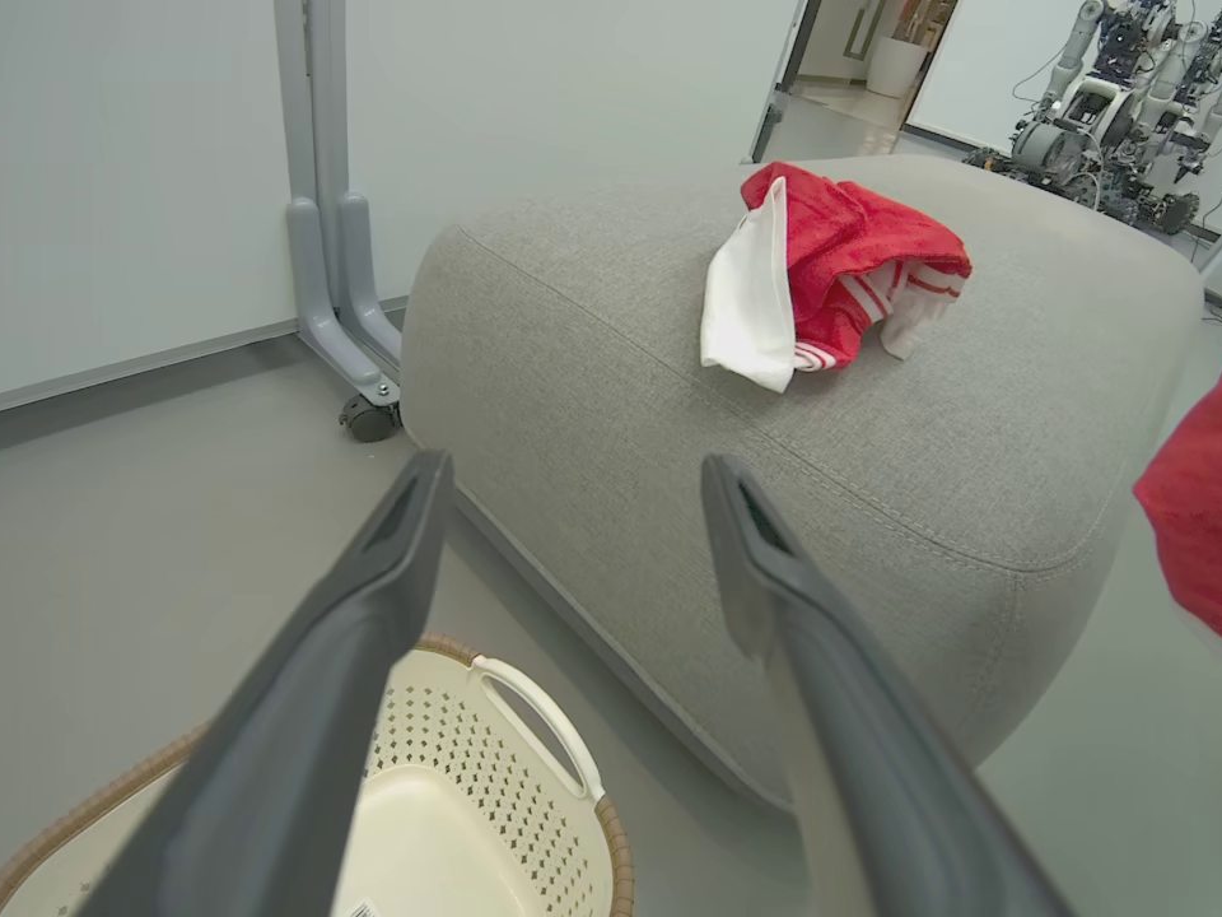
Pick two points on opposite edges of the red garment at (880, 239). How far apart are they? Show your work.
Actual size: about 8.7 cm
Edges: (788, 272), (934, 221)
Apparent size = sqrt((934 - 788)^2 + (272 - 221)^2) = 155 px
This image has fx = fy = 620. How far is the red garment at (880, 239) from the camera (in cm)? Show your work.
Distance = focal length * actual size / apparent size = 620 * 8.7 / 155 = 34.8 cm
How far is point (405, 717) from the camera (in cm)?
45.0
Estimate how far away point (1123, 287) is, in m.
0.63
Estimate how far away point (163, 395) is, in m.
0.78
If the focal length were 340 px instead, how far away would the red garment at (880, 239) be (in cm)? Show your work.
Distance = focal length * actual size / apparent size = 340 * 8.7 / 155 = 19.1 cm
